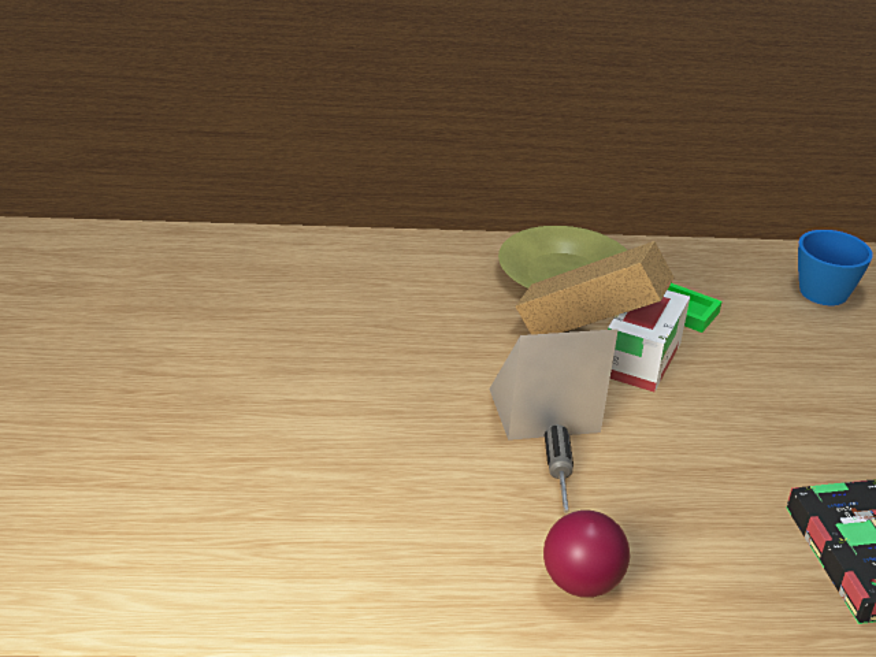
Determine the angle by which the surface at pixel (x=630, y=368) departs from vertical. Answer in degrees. 0
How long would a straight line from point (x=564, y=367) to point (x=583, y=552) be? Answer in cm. 20.6
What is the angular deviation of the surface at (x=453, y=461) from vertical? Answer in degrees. 90
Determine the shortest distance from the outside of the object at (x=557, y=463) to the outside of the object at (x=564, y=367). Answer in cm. 0.5
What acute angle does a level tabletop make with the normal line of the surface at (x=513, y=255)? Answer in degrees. 62
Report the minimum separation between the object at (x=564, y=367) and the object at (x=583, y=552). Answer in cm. 14.7
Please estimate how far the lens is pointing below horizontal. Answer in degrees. 35
